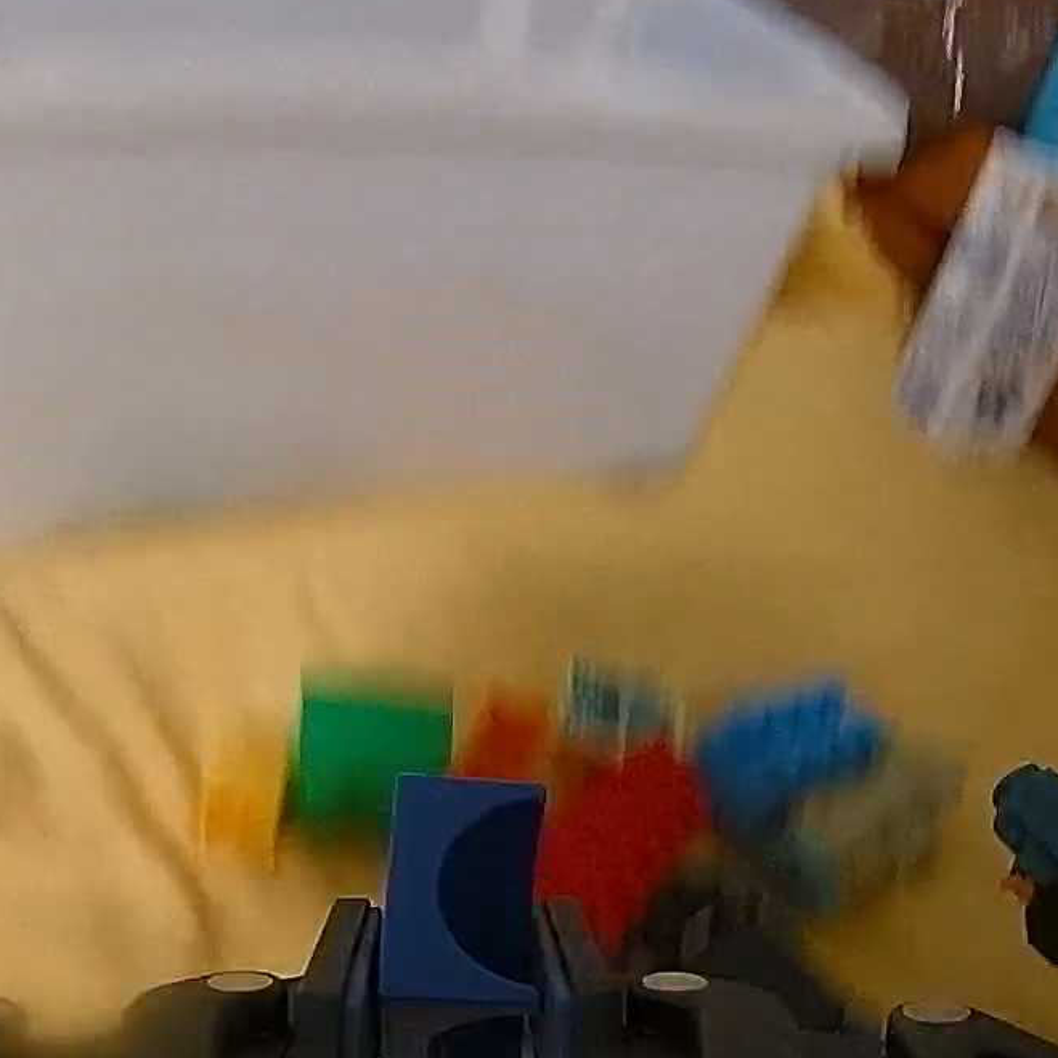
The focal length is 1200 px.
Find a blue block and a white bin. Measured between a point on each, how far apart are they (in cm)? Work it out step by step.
Blue block: at (458, 869), depth ≈ 14.0 cm
White bin: at (244, 188), depth ≈ 23.3 cm
Difference across the image ≈ 13.0 cm
Depth difference = 23.3 - 14.0 = 9.3 cm
Total distance = sqrt(difference across the image^2 + depth difference^2) = sqrt(13.0^2 + 9.3^2) = 16.0 cm
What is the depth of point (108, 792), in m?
0.240
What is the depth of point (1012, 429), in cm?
43.0
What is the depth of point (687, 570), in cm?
33.7
